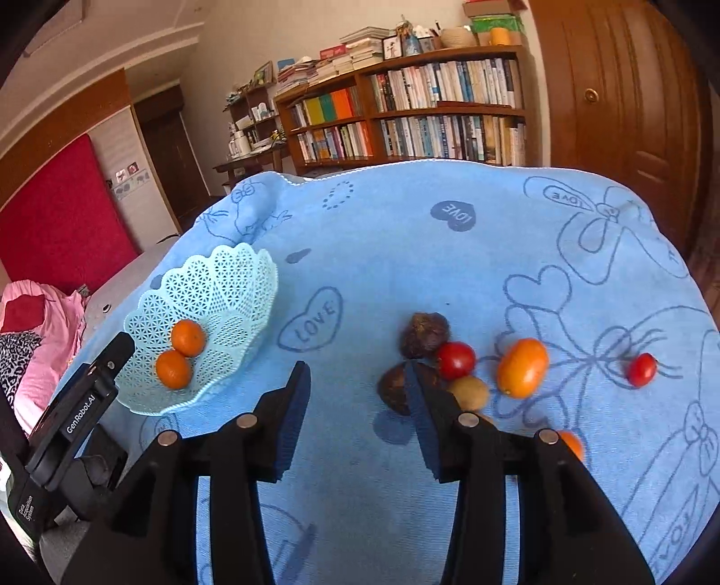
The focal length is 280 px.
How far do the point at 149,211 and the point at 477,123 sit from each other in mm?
3592

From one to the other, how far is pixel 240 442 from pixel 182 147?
5.932 m

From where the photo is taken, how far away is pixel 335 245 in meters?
0.350

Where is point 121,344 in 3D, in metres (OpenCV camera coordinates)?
(-0.167, 0.034, 0.142)

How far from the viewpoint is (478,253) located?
0.278 m

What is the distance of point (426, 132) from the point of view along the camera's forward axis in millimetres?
1128

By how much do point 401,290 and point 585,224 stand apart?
0.876ft

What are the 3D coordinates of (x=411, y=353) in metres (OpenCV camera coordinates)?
(0.040, 0.041, 0.197)

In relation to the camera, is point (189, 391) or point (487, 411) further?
point (189, 391)

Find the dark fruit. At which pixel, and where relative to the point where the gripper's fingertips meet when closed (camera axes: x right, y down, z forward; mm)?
(393, 393), offset (23, 26, 42)

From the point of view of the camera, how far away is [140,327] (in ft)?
0.845

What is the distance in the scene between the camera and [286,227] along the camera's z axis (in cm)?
43.0

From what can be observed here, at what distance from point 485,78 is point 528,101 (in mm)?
198

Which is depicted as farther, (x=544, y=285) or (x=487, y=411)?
(x=544, y=285)

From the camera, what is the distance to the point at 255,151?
6.153ft

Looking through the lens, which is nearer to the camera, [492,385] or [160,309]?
[492,385]

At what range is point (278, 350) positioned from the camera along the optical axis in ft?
0.801

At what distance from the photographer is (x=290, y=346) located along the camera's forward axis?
0.245m
